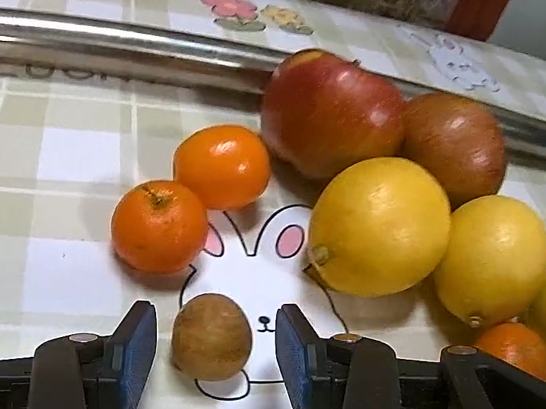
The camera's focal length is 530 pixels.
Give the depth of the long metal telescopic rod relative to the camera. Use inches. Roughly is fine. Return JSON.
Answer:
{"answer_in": 10}
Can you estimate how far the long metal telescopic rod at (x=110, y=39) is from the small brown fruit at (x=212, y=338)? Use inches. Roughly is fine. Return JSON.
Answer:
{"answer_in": 6}
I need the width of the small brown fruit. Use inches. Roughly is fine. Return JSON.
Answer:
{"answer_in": 1}
